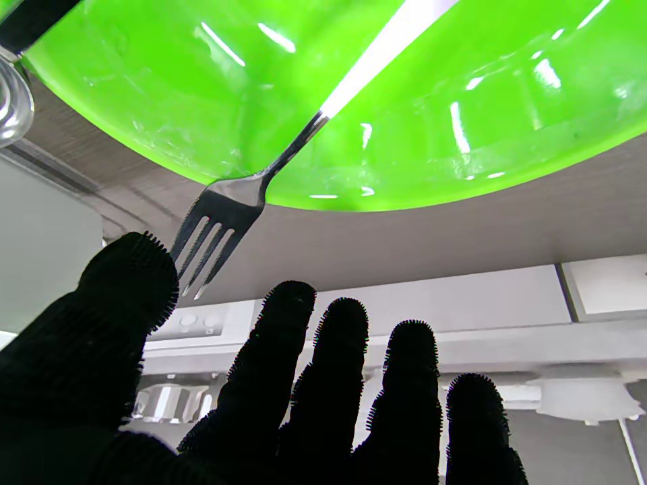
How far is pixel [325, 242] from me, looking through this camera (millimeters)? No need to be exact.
307 millimetres.
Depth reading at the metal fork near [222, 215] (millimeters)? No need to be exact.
141 millimetres.
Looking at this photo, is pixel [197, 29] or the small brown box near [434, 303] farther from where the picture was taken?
Not in the image.
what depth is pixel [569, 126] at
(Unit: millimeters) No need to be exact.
121 millimetres.
